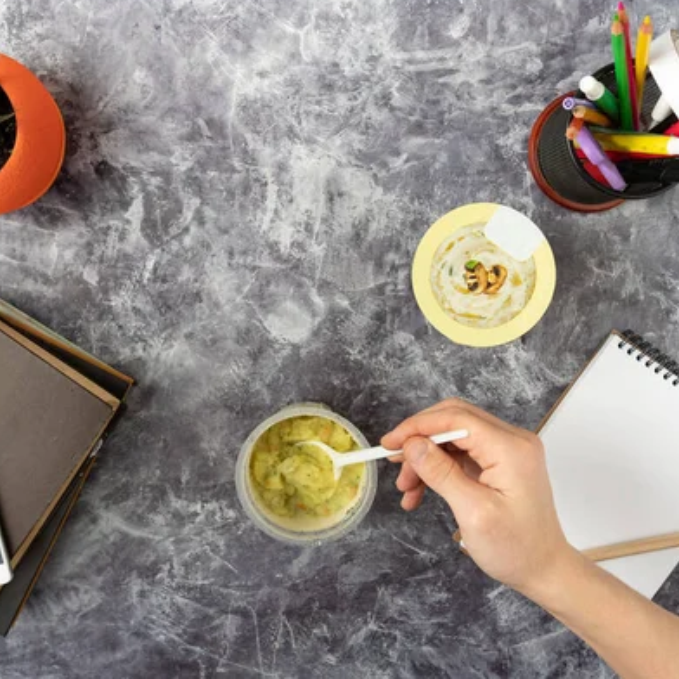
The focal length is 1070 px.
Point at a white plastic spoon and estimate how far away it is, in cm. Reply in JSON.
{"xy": [373, 451], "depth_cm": 73.9}
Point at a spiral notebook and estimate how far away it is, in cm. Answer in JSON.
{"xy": [643, 456], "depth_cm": 80.8}
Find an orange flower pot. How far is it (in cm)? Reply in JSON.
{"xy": [26, 144], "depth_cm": 72.6}
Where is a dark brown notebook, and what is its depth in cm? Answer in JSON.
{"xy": [11, 446], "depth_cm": 76.1}
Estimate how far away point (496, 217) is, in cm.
80.3
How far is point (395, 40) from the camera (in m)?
0.808
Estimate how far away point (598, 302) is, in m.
0.815
